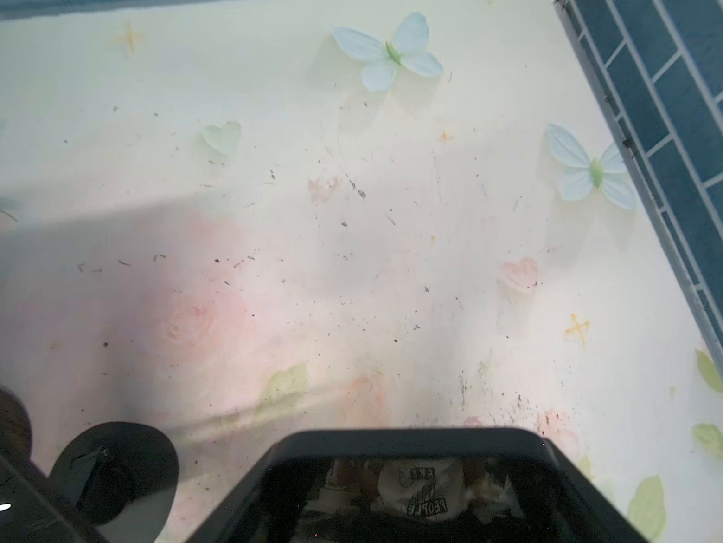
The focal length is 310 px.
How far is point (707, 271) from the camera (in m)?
0.344
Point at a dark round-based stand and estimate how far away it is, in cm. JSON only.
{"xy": [116, 468], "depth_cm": 21.3}
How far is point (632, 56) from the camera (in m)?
0.370
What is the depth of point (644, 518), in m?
0.251
